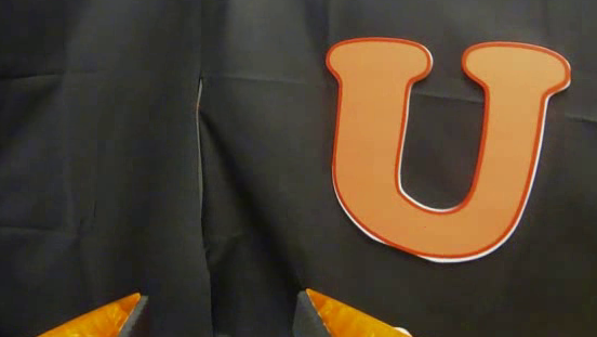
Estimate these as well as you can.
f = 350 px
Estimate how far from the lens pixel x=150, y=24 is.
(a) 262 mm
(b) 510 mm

b

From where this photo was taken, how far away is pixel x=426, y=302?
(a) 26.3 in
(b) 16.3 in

b

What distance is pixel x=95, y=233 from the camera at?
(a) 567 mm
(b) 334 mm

a

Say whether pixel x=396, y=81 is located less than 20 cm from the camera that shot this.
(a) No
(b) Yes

a

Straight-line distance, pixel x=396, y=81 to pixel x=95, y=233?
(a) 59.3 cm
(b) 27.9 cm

a

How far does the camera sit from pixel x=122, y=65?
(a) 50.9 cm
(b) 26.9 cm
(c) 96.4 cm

a

